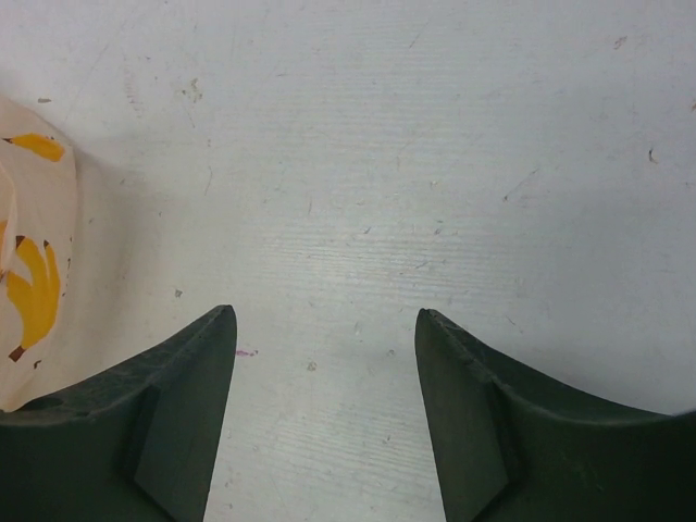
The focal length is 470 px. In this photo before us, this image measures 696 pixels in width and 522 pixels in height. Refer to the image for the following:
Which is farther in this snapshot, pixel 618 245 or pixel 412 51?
pixel 412 51

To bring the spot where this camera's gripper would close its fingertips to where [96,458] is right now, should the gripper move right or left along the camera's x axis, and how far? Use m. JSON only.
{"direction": "left", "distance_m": 0.025}

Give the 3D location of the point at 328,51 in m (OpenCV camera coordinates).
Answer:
(-0.011, -0.121, 0.271)

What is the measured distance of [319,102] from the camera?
0.881ft

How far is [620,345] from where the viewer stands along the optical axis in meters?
0.21

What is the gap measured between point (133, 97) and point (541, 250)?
0.882ft

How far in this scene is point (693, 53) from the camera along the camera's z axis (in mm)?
218

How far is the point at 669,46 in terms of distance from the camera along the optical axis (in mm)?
222

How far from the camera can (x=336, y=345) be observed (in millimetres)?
248

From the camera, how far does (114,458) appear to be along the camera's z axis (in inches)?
2.54

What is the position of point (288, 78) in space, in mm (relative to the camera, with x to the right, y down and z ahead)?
(-35, -107, 276)

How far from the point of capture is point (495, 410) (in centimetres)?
7.9

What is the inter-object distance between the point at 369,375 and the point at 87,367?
182mm

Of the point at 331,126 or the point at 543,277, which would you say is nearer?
the point at 543,277

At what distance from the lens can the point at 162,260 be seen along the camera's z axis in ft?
0.93

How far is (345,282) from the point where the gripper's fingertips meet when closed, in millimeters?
102

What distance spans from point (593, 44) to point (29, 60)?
375mm

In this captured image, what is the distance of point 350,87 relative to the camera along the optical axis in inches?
10.41

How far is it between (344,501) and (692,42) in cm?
27.4

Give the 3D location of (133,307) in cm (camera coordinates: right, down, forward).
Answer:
(-13.3, 2.8, 28.7)

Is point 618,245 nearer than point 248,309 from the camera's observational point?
Yes

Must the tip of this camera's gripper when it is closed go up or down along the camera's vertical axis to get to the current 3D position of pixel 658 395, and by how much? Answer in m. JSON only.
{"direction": "down", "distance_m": 0.040}

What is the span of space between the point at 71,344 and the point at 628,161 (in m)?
0.33

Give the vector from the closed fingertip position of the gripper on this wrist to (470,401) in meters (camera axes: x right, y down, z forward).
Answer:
(0.031, 0.009, -0.057)

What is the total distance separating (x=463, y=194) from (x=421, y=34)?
9.3 cm
